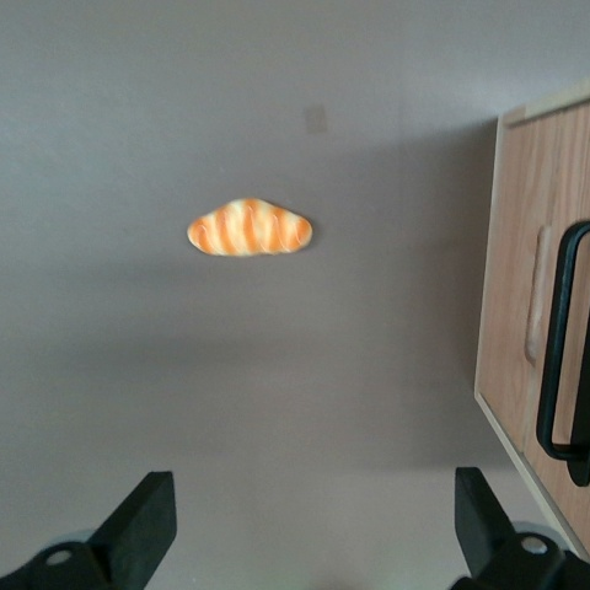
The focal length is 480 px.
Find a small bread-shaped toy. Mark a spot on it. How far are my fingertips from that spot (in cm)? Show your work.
Where the fingertips would meet: at (312, 454), depth: about 16.3 cm
Small bread-shaped toy: at (250, 226), depth: about 51.8 cm
Forward = object depth - fingertip depth = 51.8 - 16.3 = 35.5 cm
Right of the fingertips: about -9.4 cm
Down from the fingertips: about -13.4 cm
Total distance = sqrt(forward^2 + right^2 + down^2) = sqrt(35.5^2 + (-9.4)^2 + (-13.4)^2) = 39.1 cm
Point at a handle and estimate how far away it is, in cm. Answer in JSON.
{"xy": [578, 454], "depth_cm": 33.1}
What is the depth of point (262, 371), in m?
0.596
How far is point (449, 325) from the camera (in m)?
0.582
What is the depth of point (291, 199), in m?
0.547
